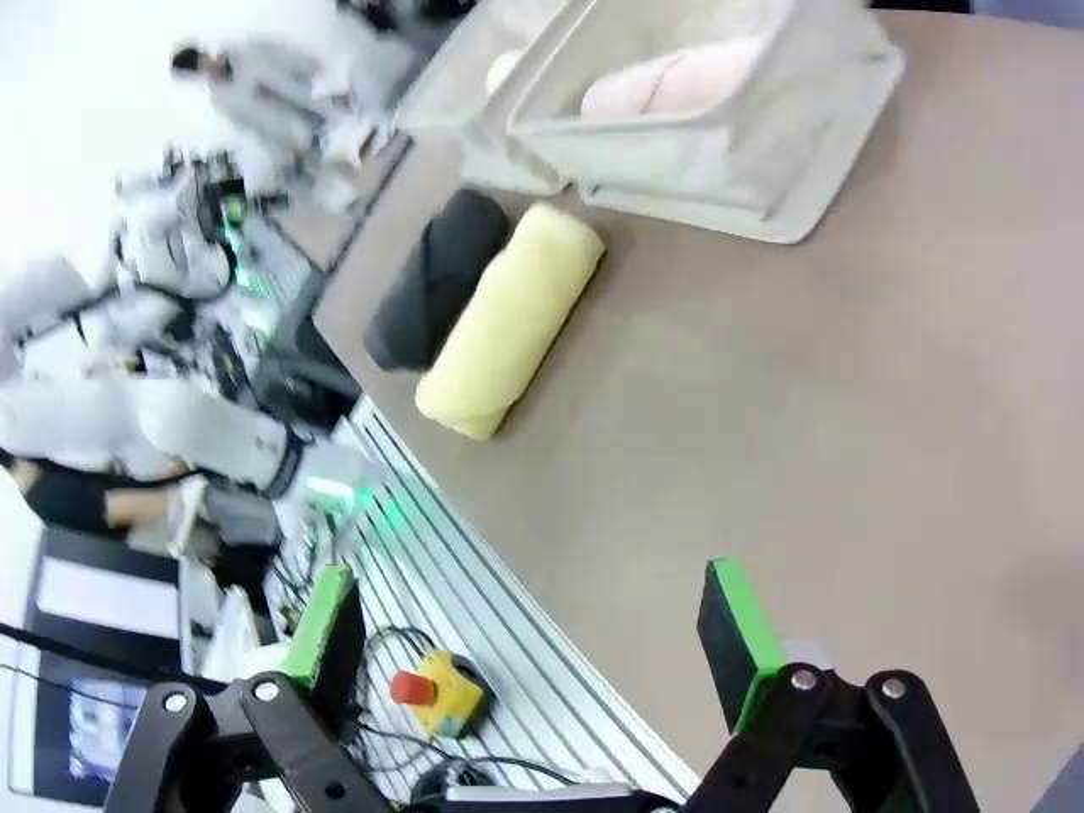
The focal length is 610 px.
Of the pink towel located at <690, 80> and the dark grey towel located at <415, 317>, the one with the larger depth is the dark grey towel.
The range from the camera to the basket located at <735, 156> is 34 cm.
A ruler laid along the pale yellow towel located at <532, 283> would read about 21 cm.
The real width of the pale yellow towel located at <532, 283> is roughly 8 cm.
